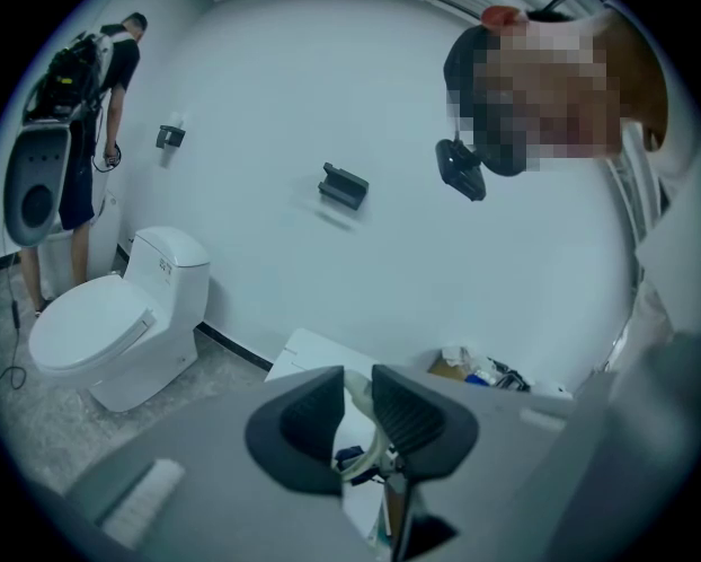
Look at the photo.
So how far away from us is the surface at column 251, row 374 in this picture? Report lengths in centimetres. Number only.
88.1

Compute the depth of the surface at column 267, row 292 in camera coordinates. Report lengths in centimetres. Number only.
77.8

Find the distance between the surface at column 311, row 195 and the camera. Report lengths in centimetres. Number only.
64.5

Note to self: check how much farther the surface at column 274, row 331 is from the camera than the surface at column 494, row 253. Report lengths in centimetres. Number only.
20.9

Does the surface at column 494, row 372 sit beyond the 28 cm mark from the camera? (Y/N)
Y.

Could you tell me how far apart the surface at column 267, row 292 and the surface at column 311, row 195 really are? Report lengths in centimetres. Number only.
49.2

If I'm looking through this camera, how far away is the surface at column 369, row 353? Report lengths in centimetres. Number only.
82.8

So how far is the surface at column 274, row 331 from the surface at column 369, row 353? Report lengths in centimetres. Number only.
51.2

